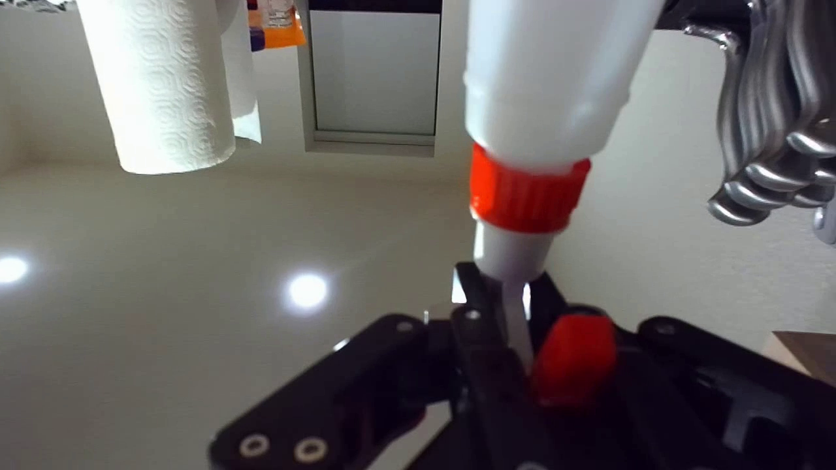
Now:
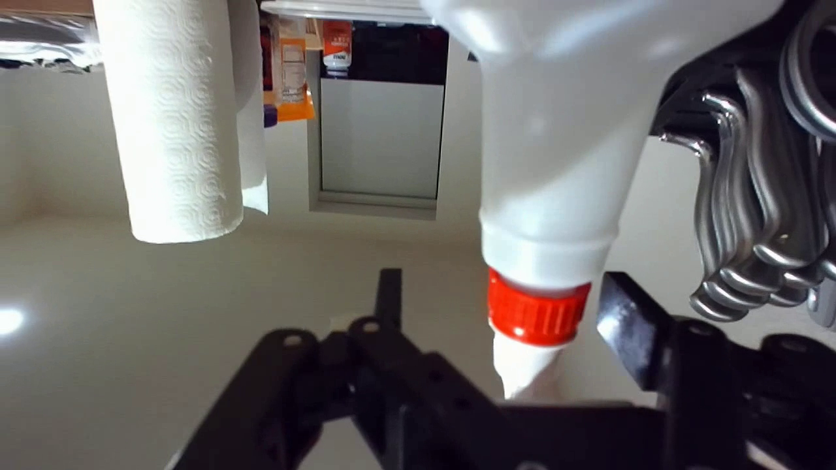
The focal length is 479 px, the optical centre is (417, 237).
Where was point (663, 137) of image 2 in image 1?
[687, 29]
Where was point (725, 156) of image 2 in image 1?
[756, 45]
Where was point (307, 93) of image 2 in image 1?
[295, 16]
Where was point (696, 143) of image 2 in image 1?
[723, 35]
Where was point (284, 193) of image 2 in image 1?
[278, 132]
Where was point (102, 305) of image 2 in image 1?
[106, 252]
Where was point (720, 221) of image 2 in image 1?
[746, 117]
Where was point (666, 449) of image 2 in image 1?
on the gripper
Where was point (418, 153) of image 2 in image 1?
[415, 87]
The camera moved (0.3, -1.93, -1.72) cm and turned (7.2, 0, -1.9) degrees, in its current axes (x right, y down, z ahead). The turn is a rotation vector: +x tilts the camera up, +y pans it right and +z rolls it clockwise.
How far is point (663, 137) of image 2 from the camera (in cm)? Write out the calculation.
Same point in image 1: (687, 29)
Lens distortion: small
Without the rotation = (687, 29) rotated by (-7.2, 0, 1.9) degrees = (681, 106)
Shift in y = 106 - 137 = -31 px
Pixels from centre = 106 - 237 = -131 px
Depth = (focal length * move down - pixels from centre * move ahead) / shift = (479 * (-1.93) - (-131) * (-1.72)) / (-31) = (-924.47 - 225.32) / (-31) = -1149.79 / (-31) = 37.1 cm
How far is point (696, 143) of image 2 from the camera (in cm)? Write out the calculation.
Same point in image 1: (723, 35)
Lens distortion: small
Without the rotation = (723, 35) rotated by (-7.2, 0, 1.9) degrees = (715, 112)
Shift in y = 112 - 143 = -31 px
Pixels from centre = 112 - 237 = -125 px
Depth = (focal length * move down - pixels from centre * move ahead) / shift = (479 * (-1.93) - (-125) * (-1.72)) / (-31) = (-924.47 - 215) / (-31) = -1139.47 / (-31) = 36.8 cm
